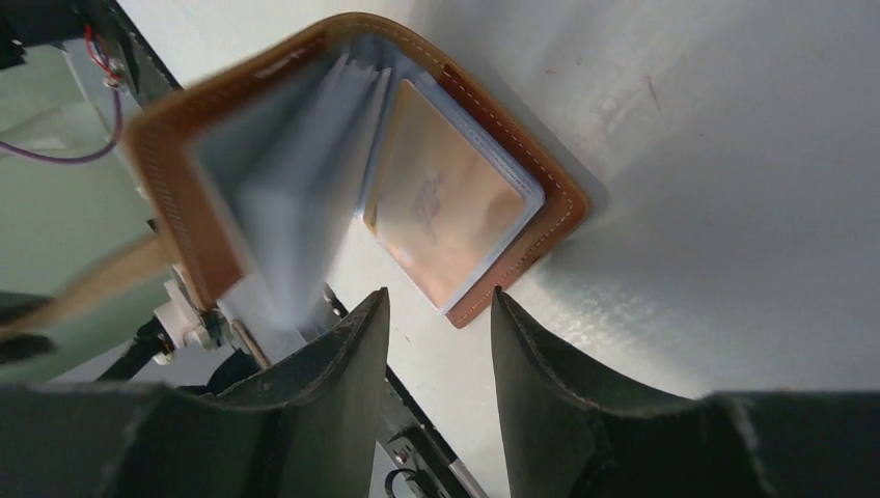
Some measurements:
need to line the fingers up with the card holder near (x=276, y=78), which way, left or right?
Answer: The card holder near (x=276, y=78)? left.
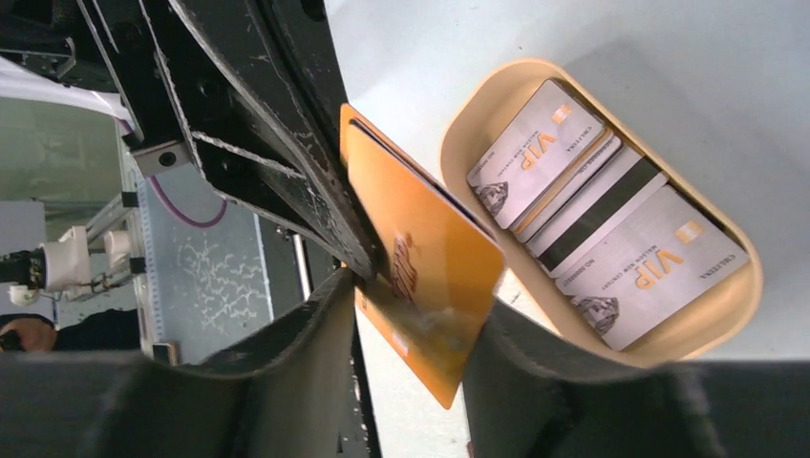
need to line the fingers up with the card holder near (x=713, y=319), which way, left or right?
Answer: The card holder near (x=713, y=319)? right.
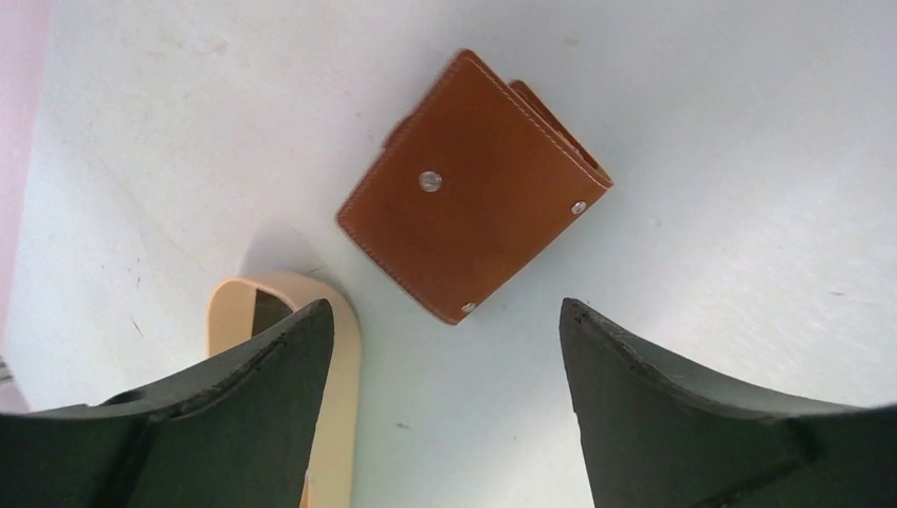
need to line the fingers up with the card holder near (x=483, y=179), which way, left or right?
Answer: The card holder near (x=483, y=179)? right.
